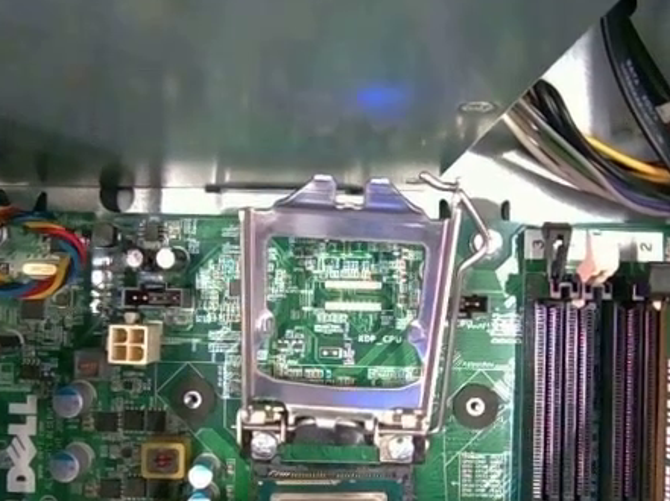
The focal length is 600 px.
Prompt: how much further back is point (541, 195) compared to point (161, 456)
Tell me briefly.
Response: 25mm more distance.

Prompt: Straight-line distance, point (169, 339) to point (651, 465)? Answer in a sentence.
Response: It's about 129mm.

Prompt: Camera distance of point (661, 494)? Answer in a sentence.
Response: It's roughly 149mm from the lens.

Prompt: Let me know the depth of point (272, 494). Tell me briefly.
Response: Close to 152mm.

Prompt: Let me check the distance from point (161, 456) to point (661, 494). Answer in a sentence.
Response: My estimate is 126mm.

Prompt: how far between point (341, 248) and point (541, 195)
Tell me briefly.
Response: Looks like 60mm.

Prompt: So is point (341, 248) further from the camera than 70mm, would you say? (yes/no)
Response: yes

